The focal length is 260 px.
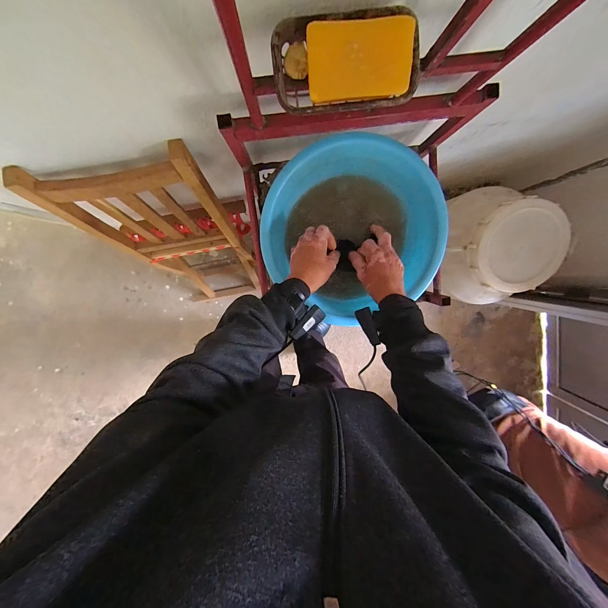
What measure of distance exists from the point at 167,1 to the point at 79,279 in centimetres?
153.7

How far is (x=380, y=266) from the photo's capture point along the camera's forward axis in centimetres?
46.8

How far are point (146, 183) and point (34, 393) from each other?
1.656 meters

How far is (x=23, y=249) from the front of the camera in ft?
4.348

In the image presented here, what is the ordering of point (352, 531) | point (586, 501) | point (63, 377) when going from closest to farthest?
point (352, 531), point (586, 501), point (63, 377)

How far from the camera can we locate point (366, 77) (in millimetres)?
267

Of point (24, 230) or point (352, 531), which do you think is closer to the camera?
point (352, 531)

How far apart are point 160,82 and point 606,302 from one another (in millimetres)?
1575

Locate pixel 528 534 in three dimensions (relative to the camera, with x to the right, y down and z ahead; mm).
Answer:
(199, 205, 231)

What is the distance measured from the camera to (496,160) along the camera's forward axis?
0.964m

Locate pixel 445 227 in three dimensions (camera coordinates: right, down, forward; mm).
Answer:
(269, -146, 494)

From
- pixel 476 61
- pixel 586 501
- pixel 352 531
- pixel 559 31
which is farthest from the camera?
pixel 586 501

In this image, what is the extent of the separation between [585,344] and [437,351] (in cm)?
137.9

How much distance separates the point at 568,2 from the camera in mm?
228

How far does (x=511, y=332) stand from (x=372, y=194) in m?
1.369

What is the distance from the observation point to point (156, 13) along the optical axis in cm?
25.2

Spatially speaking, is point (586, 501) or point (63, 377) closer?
point (586, 501)

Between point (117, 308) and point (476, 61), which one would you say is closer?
point (476, 61)

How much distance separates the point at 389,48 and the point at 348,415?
0.381 meters

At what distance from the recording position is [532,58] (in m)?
0.434

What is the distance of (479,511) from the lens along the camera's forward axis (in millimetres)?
219

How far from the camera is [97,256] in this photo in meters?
1.323

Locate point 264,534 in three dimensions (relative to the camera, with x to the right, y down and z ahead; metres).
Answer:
(-0.026, 0.149, 0.169)
